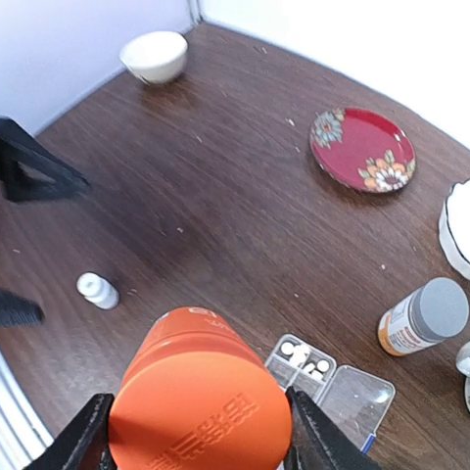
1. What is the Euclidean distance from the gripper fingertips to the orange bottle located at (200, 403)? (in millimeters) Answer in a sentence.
The Euclidean distance from the gripper fingertips to the orange bottle located at (200, 403) is 19 mm.
